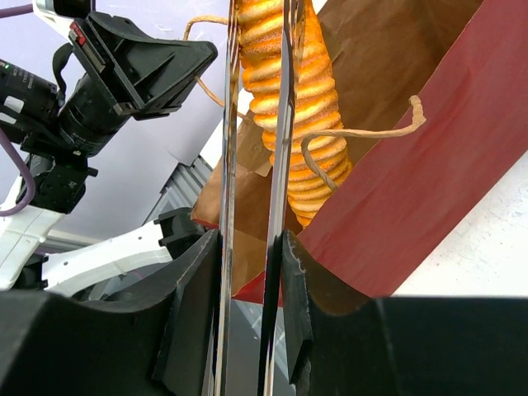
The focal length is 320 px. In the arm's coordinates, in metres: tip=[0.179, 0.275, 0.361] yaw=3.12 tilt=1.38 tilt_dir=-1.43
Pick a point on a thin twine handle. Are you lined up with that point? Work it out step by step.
Thin twine handle: pixel (418, 119)
Spot straight below the gripper: (437, 310)
Error right in the image ≈ 0.065 m, ignoring height (the point only appears left of the landing spot because of the viewpoint)
Error up in the image ≈ 0.098 m
Image right, in the arm's axes = (cos(yaw), sin(yaw)) = (cos(3.12), sin(3.12)) = (-1.000, 0.022)
Image up, in the arm's axes = (-sin(yaw), cos(yaw)) = (-0.022, -1.000)
Move = error right × image right + error up × image up = 0.065 × (-1.000, 0.022) + 0.098 × (-0.022, -1.000) = (-0.067, -0.097) m
Goal = tip + move = (0.179, 0.275) + (-0.067, -0.097) = (0.112, 0.178) m
Distance to move = √((-0.067)² + (-0.097)²) = 0.118 m
Lined up (within 0.02 m)? 0.118 ≥ 0.02, so no
